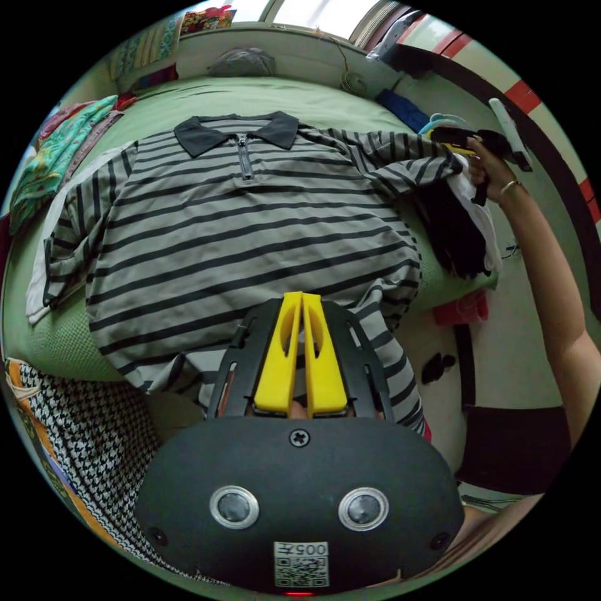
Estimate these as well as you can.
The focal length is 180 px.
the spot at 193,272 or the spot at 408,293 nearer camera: the spot at 193,272
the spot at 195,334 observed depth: 21 centimetres
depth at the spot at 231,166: 24 centimetres
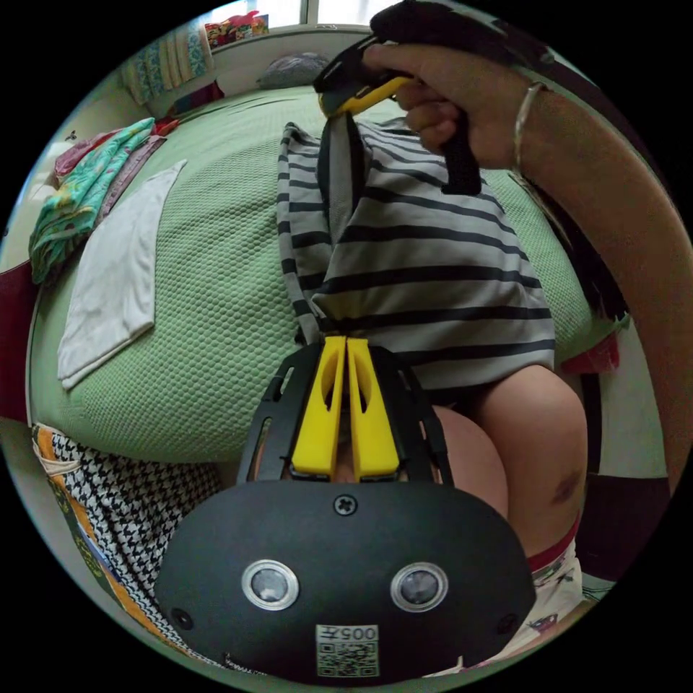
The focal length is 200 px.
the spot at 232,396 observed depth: 17 centimetres
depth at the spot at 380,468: 6 centimetres
